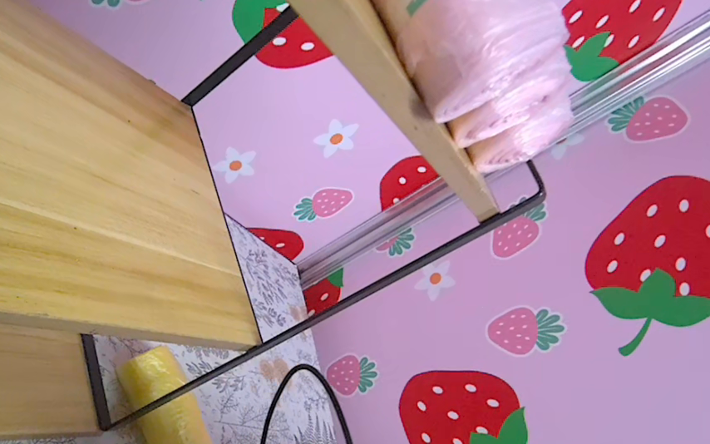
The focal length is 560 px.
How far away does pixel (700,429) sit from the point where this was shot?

66.0 cm

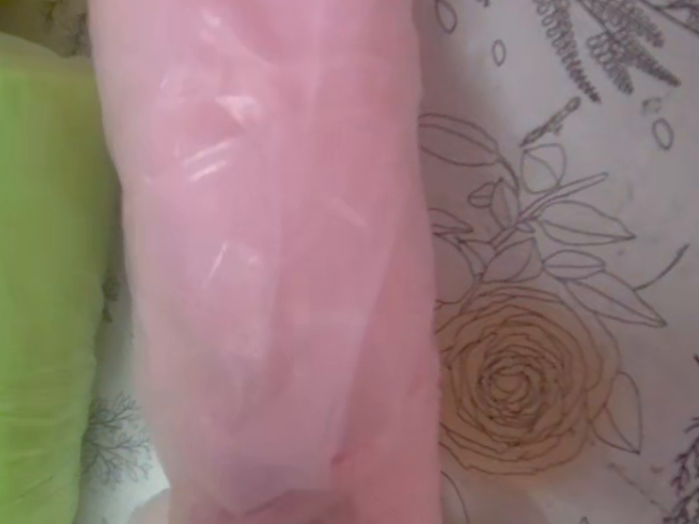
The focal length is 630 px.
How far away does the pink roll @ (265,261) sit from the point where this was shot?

9.7 cm

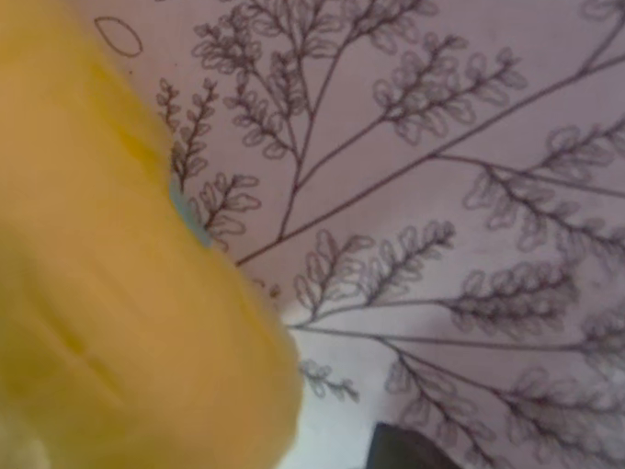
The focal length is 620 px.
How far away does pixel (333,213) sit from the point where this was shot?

11.4 cm

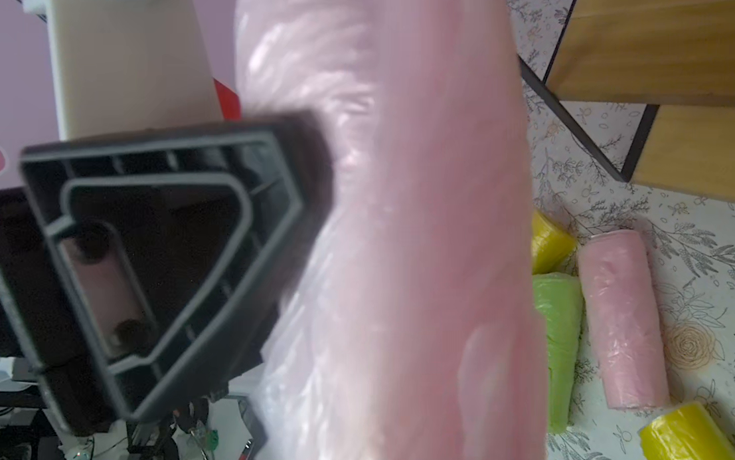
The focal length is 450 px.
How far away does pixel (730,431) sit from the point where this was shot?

29.6 cm

